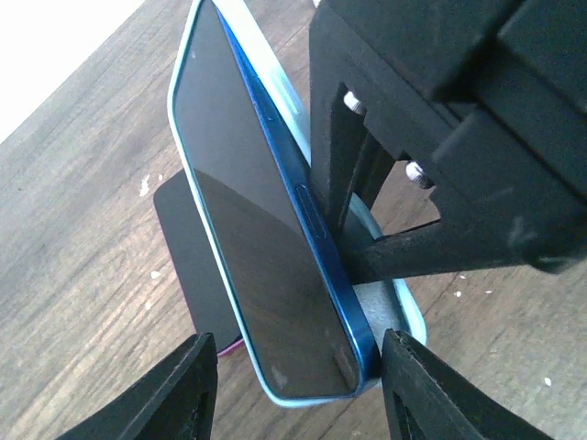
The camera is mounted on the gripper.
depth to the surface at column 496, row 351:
163 millimeters
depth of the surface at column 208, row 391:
85 millimeters
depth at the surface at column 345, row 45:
69 millimeters
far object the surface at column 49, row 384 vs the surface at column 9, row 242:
the surface at column 9, row 242
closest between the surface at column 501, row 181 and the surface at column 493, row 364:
the surface at column 501, row 181
